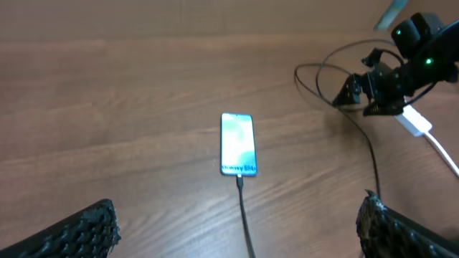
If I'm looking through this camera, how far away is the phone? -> 48.9 centimeters
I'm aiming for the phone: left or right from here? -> right
